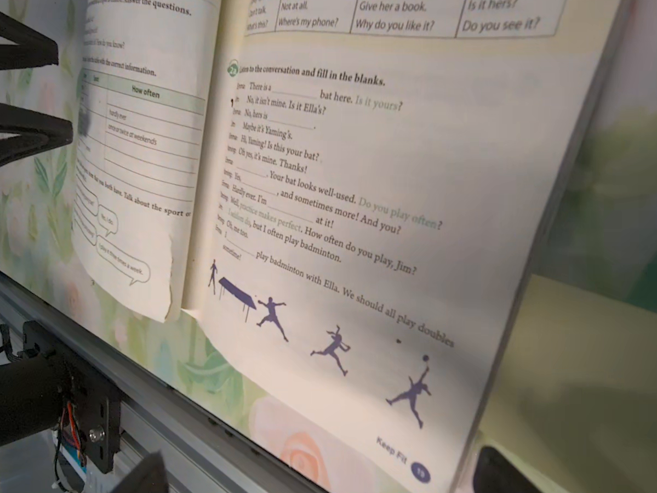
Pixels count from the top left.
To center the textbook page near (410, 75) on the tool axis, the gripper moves 3.5 cm right and 8.1 cm up.
